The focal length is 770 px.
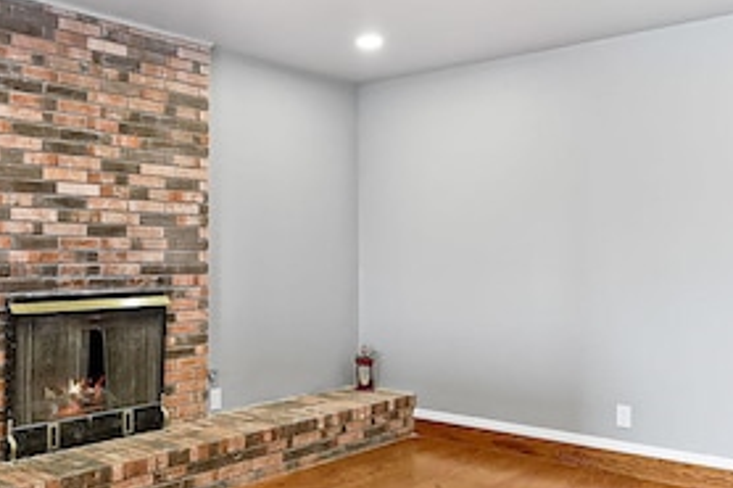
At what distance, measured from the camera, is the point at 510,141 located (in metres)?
5.19

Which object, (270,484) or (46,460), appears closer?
(46,460)

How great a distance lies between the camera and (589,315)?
4.86 meters

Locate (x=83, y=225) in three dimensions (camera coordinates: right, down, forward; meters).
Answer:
(-1.52, -0.10, 3.95)

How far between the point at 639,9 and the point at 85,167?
303cm

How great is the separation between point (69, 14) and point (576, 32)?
2856 mm

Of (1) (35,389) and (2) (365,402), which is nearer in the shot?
(1) (35,389)

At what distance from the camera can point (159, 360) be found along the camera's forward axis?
4.27m

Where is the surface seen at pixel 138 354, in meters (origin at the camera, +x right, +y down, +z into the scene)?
(-1.28, 0.62, 4.16)

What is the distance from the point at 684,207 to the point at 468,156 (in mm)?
1388

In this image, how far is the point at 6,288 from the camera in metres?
3.56

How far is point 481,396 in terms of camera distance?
5254mm

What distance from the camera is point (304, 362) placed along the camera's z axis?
5384mm

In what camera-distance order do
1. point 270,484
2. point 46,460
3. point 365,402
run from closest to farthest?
1. point 46,460
2. point 270,484
3. point 365,402

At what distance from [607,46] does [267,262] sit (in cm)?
247

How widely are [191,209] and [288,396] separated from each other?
4.95 ft

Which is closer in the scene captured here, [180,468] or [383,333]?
[180,468]

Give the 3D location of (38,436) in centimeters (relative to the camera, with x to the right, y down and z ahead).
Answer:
(-162, 95, 360)

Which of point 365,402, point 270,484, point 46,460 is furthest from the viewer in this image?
point 365,402

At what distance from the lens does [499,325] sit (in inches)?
204

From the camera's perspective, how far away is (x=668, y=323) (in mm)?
4596

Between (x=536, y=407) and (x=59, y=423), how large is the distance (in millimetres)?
2897

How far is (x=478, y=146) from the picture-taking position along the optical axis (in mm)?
5317
